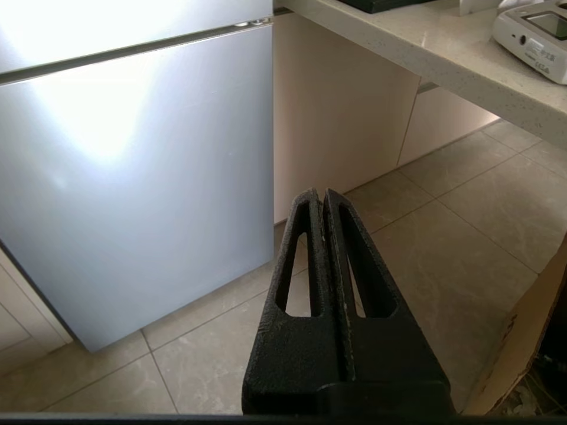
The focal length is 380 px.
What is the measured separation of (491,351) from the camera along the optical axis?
1074 mm

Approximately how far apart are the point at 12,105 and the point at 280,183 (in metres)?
0.734

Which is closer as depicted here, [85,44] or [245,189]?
[85,44]

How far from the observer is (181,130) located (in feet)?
2.637

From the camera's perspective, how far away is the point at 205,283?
113.7 centimetres

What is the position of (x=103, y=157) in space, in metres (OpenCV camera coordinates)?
(-0.347, -0.106, 0.743)

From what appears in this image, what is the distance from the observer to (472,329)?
1124mm

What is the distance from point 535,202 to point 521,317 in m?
0.768

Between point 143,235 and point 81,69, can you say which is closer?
point 81,69

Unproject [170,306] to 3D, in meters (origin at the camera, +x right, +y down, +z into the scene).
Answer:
(-0.325, 0.272, 1.108)

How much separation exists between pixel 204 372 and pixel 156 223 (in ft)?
1.440

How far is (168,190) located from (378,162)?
0.852m

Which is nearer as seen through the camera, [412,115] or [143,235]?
[143,235]

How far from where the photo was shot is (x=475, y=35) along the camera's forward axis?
60.5 cm

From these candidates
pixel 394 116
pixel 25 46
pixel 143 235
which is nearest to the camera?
pixel 25 46

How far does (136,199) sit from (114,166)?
0.317 feet

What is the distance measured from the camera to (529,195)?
154.7 centimetres

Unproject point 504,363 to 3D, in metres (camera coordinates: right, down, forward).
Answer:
(0.501, 0.344, 0.855)

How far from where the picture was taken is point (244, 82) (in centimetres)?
82.6

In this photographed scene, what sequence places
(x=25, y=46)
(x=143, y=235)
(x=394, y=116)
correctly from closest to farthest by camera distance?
(x=25, y=46), (x=143, y=235), (x=394, y=116)

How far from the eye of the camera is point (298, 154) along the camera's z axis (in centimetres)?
117.0

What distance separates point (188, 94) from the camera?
76.7 cm

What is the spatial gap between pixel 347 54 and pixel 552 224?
41.39 inches
